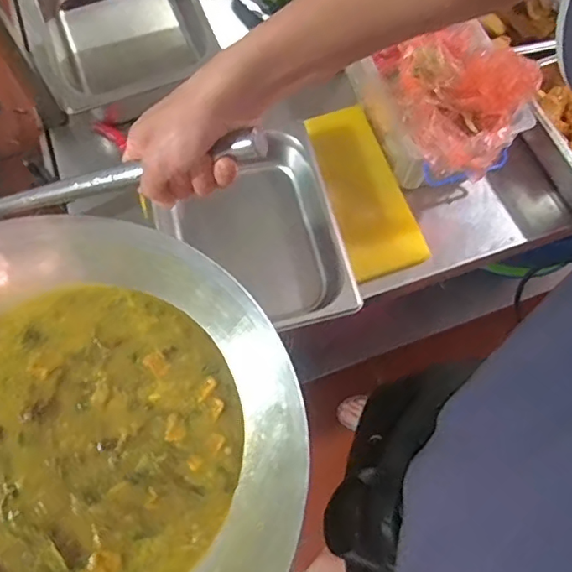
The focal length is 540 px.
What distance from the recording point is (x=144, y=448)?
0.603m

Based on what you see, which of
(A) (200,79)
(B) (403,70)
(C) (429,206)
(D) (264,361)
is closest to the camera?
(A) (200,79)

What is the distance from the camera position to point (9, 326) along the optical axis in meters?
0.643

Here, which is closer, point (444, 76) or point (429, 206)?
point (444, 76)

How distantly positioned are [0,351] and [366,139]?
610mm

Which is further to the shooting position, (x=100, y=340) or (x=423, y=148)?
(x=423, y=148)

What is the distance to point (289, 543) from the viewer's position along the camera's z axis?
0.512 metres

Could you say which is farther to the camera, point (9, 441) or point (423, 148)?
point (423, 148)

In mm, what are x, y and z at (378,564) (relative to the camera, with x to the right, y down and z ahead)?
(83, 246, 496)

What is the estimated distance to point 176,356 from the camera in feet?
2.088

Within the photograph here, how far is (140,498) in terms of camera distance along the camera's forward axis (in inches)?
23.14

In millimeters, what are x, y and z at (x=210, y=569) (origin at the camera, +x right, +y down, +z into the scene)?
(-74, 279, 558)

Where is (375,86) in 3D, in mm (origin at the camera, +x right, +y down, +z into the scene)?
(142, -317, 840)

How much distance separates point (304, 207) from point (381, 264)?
156 mm

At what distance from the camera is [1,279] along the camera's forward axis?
63.7cm

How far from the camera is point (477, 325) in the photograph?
162.1 centimetres

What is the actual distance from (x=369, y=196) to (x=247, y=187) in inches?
7.83

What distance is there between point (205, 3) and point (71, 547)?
3.205 ft

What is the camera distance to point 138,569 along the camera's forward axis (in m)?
0.566

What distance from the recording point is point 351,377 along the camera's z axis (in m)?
1.784

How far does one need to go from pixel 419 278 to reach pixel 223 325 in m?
0.380

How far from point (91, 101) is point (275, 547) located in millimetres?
699

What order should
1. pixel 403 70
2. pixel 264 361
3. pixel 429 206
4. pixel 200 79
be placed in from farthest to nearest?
pixel 429 206
pixel 403 70
pixel 264 361
pixel 200 79
